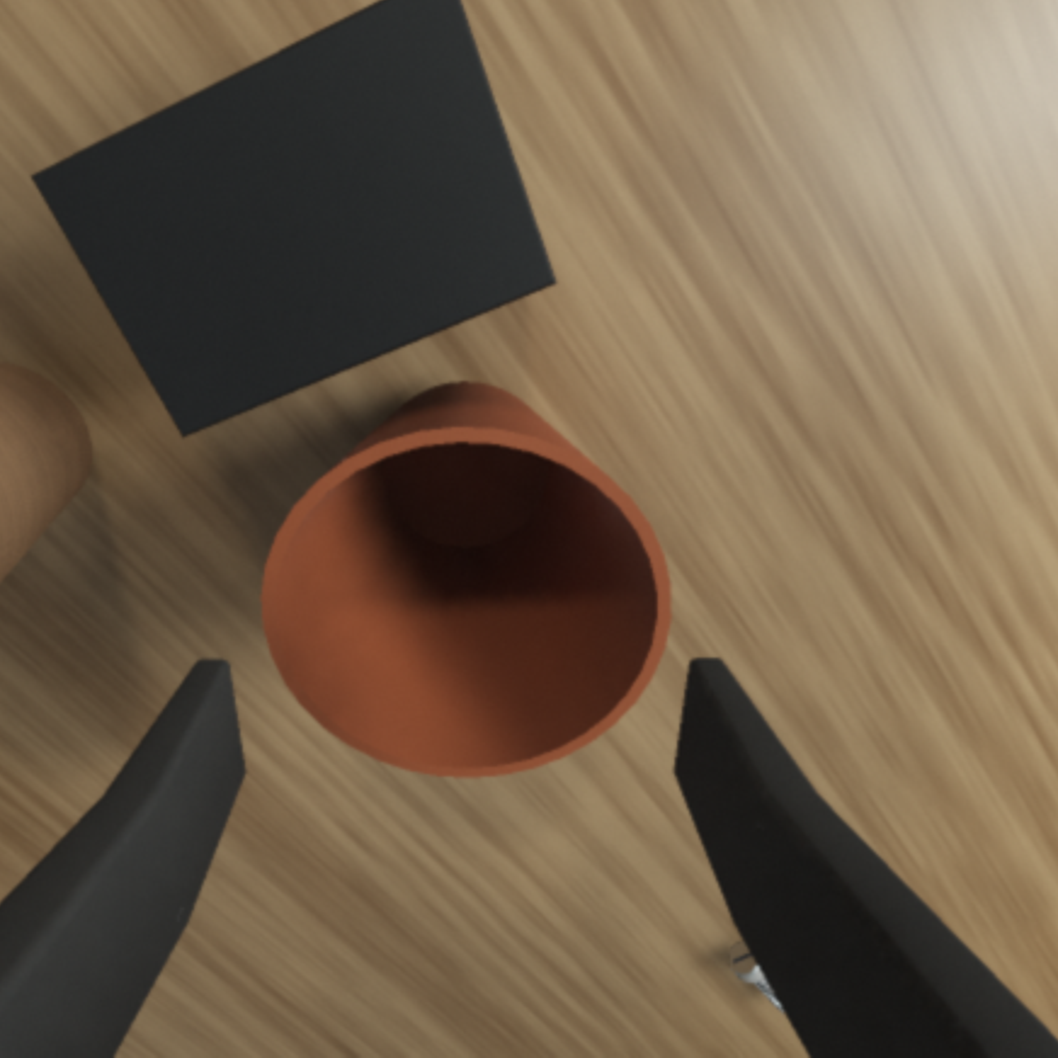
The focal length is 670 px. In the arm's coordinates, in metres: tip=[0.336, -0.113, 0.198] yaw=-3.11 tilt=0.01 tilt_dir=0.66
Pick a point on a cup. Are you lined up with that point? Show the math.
Cup: at (467, 590)
Spot straight below the gripper: (461, 456)
Offset right in the picture ≈ 0.002 m
Offset up in the picture ≈ -0.038 m
Picture right, in the arm's axes = (cos(yaw), sin(yaw)) = (cos(-3.11), sin(-3.11)) = (-1.000, -0.032)
Picture up, in the arm's axes = (-sin(yaw), cos(yaw)) = (0.032, -1.000)
Move = offset right · picture right + offset up · picture up = 0.002 · (-1.000, -0.032) + (-0.038) · (0.032, -1.000) = (-0.003, 0.038) m
New position = tip + move = (0.336, -0.113) + (-0.003, 0.038) = (0.333, -0.075) m
Length of the move = √((-0.003)² + 0.038²) = 0.038 m
Lined up (within 0.02 m)? 0.038 ≥ 0.02, so no
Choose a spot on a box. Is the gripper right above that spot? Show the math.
Box: at (306, 209)
Spot straight below the gripper: (461, 456)
Offset right in the picture ≈ -0.029 m
Offset up in the picture ≈ 0.077 m
Picture right, in the arm's axes = (cos(yaw), sin(yaw)) = (cos(-3.11), sin(-3.11)) = (-1.000, -0.032)
Picture up, in the arm's axes = (-sin(yaw), cos(yaw)) = (0.032, -1.000)
Move = offset right · picture right + offset up · picture up = -0.029 · (-1.000, -0.032) + 0.077 · (0.032, -1.000) = (0.031, -0.076) m
New position = tip + move = (0.336, -0.113) + (0.031, -0.076) = (0.367, -0.189) m
Length of the move = √(0.031² + (-0.076)²) = 0.082 m
Lined up (within 0.02 m)? 0.082 ≥ 0.02, so no
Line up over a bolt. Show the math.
Bolt: at (748, 971)
Spot straight below the gripper: (461, 456)
Offset right in the picture ≈ 0.128 m
Offset up in the picture ≈ -0.245 m
Picture right, in the arm's axes = (cos(yaw), sin(yaw)) = (cos(-3.11), sin(-3.11)) = (-1.000, -0.032)
Picture up, in the arm's axes = (-sin(yaw), cos(yaw)) = (0.032, -1.000)
Move = offset right · picture right + offset up · picture up = 0.128 · (-1.000, -0.032) + (-0.245) · (0.032, -1.000) = (-0.136, 0.241) m
New position = tip + move = (0.336, -0.113) + (-0.136, 0.241) = (0.200, 0.128) m
Length of the move = √((-0.136)² + 0.241²) = 0.277 m
Already lined up (within 0.02 m)? 0.277 ≥ 0.02, so no
